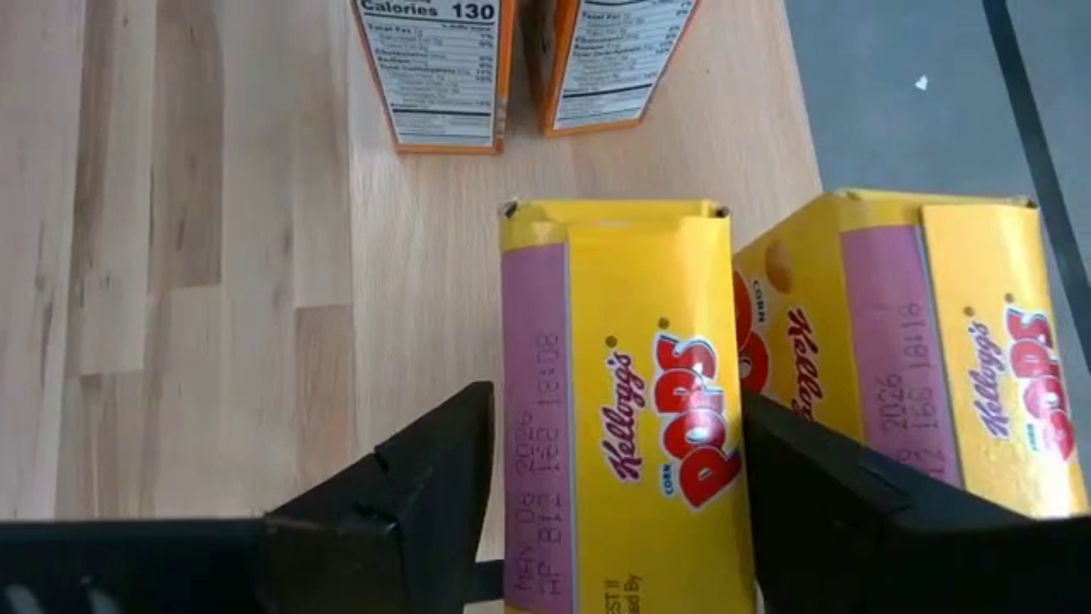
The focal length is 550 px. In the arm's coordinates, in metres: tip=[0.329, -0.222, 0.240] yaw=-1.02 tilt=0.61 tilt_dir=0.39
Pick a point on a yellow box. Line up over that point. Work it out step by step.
Yellow box: at (640, 410)
Spot straight below the gripper: (610, 400)
Gap right in the picture ≈ -0.001 m
Gap up in the picture ≈ -0.003 m
Picture right, in the arm's axes = (cos(yaw), sin(yaw)) = (cos(-1.02), sin(-1.02)) = (0.523, -0.852)
Picture up, in the arm's axes = (-sin(yaw), cos(yaw)) = (0.852, 0.523)
Move = gap right × picture right + gap up × picture up = -0.001 × (0.523, -0.852) + (-0.003) × (0.852, 0.523) = (-0.003, -0.001) m
New position = tip + move = (0.329, -0.222) + (-0.003, -0.001) = (0.326, -0.223) m
Length of the move = √((-0.003)² + (-0.001)²) = 0.003 m
Lined up to begin with (within 0.02 m)? 0.003 < 0.02, so yes
